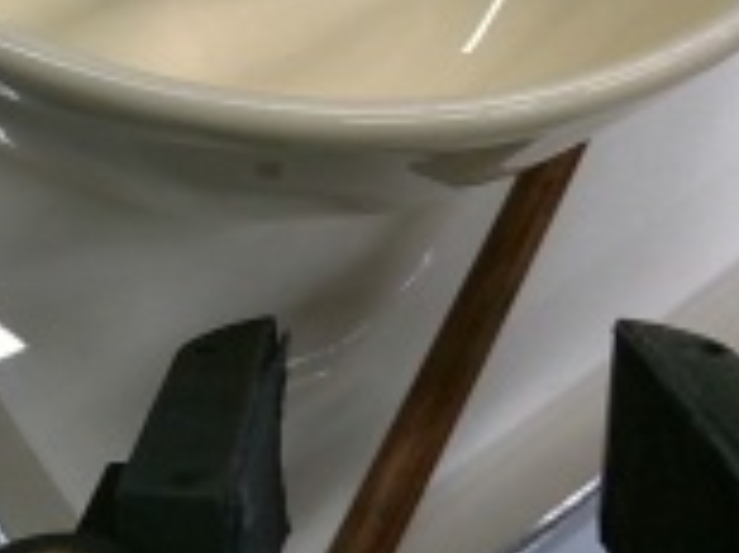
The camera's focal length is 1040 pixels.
The distance from the camera to point (493, 269) is 14.3 cm.
Point (2, 312) sits deeper in the scene than point (388, 135), by 5.6 cm.
The direct distance between point (493, 269) and point (727, 460) works out to 6.9 cm.
Out of point (317, 293) and point (665, 355), closest to the camera is point (665, 355).
Looking through the camera, point (727, 460) is about 7.7 cm away.
As the crow flies, point (665, 355) to point (317, 293) is 5.7 cm.
The vector from point (2, 312) to point (441, 426) has a length of 5.8 cm.
